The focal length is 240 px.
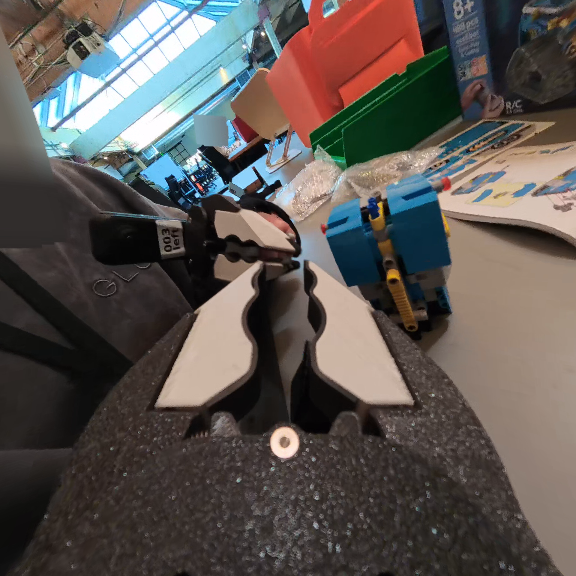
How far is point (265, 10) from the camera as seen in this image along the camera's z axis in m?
4.857

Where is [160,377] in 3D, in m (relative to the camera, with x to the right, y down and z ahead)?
(-0.037, 0.026, 0.069)

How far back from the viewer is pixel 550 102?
0.318m

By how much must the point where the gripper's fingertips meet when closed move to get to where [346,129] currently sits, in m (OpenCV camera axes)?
(0.103, -0.265, 0.274)

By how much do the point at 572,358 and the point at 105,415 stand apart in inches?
8.93

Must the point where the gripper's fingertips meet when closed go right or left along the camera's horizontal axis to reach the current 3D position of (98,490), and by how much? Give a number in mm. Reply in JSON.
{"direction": "left", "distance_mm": 37}

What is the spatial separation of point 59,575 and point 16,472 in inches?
5.69

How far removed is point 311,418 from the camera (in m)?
0.194

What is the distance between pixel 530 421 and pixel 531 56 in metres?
0.439

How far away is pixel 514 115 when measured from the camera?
36.3 centimetres

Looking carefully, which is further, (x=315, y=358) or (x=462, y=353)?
(x=462, y=353)

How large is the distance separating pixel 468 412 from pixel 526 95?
495mm

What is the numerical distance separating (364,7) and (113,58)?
16.019 feet

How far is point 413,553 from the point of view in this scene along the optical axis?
3.8 centimetres

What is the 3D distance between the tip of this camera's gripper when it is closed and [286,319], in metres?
0.158

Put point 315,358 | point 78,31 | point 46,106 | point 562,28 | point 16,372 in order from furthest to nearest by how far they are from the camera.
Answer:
point 46,106, point 78,31, point 562,28, point 16,372, point 315,358

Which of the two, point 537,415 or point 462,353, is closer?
point 537,415

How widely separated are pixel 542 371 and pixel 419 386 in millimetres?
140

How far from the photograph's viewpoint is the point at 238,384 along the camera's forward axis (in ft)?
0.222

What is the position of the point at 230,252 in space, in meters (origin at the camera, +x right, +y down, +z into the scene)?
(-0.052, -0.032, 0.217)

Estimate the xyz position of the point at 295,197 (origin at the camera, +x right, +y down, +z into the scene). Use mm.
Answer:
(15, -196, 527)

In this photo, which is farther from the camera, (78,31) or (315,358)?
(78,31)

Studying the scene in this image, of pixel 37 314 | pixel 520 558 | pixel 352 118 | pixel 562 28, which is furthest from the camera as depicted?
pixel 352 118

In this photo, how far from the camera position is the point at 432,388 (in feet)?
0.218

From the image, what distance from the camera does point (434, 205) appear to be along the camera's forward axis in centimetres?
12.7

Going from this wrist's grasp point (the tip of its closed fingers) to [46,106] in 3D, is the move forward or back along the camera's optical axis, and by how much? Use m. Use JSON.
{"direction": "forward", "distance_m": 4.108}

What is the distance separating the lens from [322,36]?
0.520m
